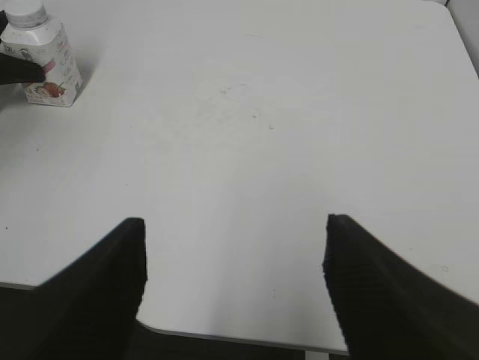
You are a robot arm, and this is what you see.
> Across and up/down, how far is the bottle at (52,63) from where the TCP is pointing? No need to be exact.
8 inches left; 0 inches up
